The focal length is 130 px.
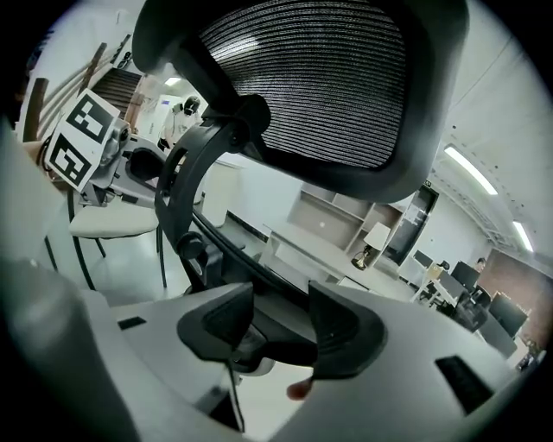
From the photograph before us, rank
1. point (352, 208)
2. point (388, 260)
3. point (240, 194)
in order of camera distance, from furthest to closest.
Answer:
point (388, 260) > point (240, 194) > point (352, 208)

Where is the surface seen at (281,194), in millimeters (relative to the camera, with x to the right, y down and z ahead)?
(22, -266, 1327)

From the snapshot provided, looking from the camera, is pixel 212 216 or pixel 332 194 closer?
pixel 332 194

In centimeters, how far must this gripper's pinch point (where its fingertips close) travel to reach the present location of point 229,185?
139.4

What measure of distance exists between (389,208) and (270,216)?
1136 millimetres

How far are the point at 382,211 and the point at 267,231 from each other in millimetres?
1172

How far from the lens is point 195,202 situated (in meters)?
1.713

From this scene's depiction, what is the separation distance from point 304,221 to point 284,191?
364mm

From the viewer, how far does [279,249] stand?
133.1 cm

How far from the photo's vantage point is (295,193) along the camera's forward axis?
4.099 ft

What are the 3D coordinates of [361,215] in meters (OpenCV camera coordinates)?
(0.701, -0.044, 1.005)

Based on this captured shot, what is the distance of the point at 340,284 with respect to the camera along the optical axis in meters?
0.816

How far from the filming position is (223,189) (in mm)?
1302

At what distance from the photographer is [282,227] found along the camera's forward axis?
1.083 m

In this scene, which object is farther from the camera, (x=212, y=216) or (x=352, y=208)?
(x=212, y=216)

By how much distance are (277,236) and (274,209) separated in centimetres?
49.8

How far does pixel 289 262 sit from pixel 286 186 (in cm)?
77.1

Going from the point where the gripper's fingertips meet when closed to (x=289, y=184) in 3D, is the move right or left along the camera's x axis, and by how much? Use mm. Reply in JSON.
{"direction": "right", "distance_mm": 106}

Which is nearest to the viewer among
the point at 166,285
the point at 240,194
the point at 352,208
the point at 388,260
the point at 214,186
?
the point at 166,285

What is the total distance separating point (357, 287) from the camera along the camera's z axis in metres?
0.758

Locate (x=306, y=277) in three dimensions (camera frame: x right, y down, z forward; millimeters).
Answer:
(270, 568, 1225)

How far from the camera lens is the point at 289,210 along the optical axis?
1.211 m

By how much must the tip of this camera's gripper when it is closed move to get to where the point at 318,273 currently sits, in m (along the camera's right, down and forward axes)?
(0.390, 0.463, 1.091)

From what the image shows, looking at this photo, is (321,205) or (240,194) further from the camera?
(240,194)

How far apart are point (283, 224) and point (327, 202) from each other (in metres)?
0.437

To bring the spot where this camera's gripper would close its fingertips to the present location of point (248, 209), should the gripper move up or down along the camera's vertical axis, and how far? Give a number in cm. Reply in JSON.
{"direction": "up", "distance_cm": 18.8}

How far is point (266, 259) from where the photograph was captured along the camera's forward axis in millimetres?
1244
